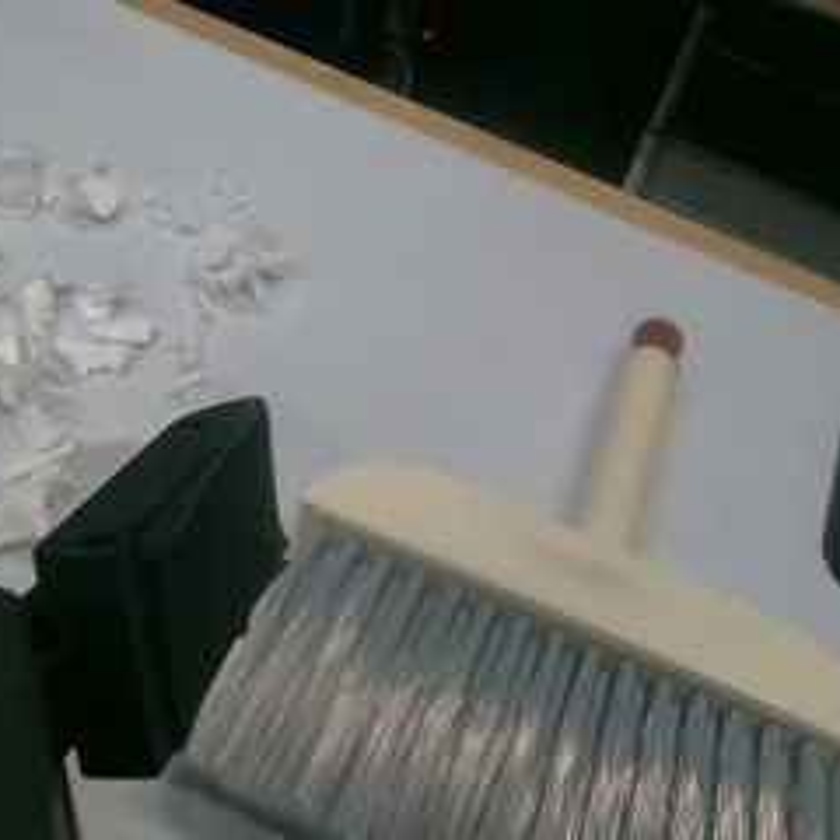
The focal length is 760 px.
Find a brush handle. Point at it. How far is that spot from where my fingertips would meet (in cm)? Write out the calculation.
Where the fingertips would meet: pixel (552, 464), depth ≈ 11.2 cm
Brush handle: pixel (631, 439), depth ≈ 28.2 cm
Forward = object depth - fingertip depth = 28.2 - 11.2 = 17.0 cm
Right of the fingertips ≈ 4.3 cm
Down from the fingertips ≈ 0.1 cm
Total distance = √(forward² + right² + down²) = √(17.0² + 4.3² + 0.1²) = 17.5 cm
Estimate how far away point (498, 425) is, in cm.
27.9
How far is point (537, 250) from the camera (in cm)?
39.2
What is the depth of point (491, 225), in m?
0.400
